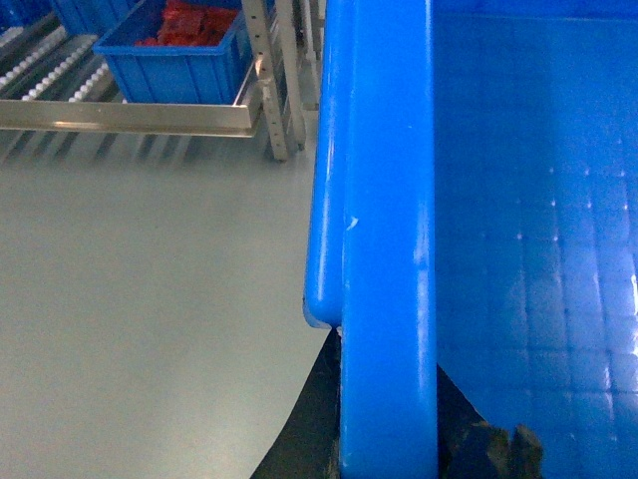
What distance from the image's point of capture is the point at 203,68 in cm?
106.7

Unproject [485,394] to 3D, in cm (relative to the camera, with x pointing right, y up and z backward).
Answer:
(7.9, -7.4, -20.5)

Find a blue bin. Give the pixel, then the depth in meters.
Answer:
(179,65), 1.068 meters

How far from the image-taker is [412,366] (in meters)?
0.064

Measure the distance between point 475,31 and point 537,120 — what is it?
0.073 meters

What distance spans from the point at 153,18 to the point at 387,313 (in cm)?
153.2

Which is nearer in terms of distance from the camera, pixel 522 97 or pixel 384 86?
pixel 384 86

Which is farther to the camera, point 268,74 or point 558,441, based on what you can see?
point 268,74

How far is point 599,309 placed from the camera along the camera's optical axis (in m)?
0.219

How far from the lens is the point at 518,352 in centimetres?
21.2

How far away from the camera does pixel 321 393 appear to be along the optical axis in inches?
2.65

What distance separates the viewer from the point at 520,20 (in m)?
0.268

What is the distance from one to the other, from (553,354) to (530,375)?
1.7 centimetres

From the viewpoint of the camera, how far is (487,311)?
0.716 feet

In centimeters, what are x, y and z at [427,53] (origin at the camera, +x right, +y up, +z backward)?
(1.8, 3.6, -7.4)

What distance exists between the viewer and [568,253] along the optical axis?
0.745 ft

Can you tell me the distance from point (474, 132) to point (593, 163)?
0.073 meters

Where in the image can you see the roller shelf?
[130, 116]

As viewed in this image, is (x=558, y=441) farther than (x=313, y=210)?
Yes
